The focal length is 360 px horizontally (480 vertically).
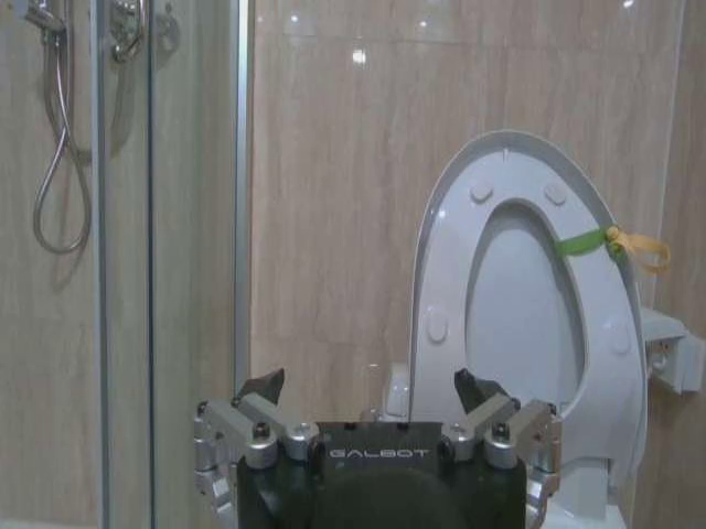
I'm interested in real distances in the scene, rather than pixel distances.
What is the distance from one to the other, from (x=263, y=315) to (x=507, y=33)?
2.837ft

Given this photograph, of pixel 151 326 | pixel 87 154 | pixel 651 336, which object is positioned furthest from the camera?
pixel 87 154

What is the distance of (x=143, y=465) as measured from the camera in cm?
56.2

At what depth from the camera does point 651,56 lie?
3.027 feet

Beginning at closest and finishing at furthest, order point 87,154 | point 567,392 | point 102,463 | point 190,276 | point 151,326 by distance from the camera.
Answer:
1. point 102,463
2. point 151,326
3. point 567,392
4. point 190,276
5. point 87,154

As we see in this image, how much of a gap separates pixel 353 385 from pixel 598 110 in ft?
2.801

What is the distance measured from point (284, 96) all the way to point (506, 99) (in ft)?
1.945

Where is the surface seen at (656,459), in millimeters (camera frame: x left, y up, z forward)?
(-790, -390, 929)

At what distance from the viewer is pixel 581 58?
930 millimetres

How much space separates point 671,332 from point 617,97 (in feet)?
1.521

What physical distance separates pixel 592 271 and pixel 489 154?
242 mm

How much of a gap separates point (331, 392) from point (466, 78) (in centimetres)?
73.2

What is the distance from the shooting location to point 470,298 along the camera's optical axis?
2.168ft

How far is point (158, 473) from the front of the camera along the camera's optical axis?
58.1cm

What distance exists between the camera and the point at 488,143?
2.282 feet

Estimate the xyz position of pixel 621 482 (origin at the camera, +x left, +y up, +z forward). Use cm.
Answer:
(-46.1, -28.8, 61.3)

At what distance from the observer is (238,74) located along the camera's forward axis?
3.071 ft

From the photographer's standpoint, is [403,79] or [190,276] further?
[403,79]

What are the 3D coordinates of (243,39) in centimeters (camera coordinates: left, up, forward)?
(29.5, 43.7, 93.5)

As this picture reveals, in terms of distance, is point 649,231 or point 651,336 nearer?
point 651,336

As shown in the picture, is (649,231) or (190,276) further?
(649,231)

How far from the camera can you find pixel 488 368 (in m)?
0.674

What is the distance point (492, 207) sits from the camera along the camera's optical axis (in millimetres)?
654
